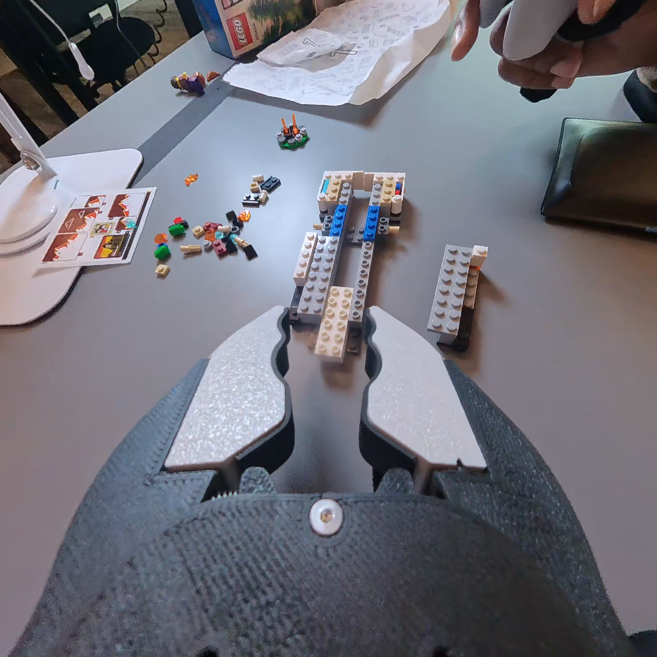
the paper bag at 337,53 camera distance - 14.3 inches
the tan brick at 334,320 / the grey plate sub-assembly at 455,288 distance - 2.9 inches
estimated 3D distance, the sticker sheet at 96,227 to the paper bag at 337,53 - 14.5 inches
d(the surface at 424,248, the surface at 606,426) - 5.6 inches
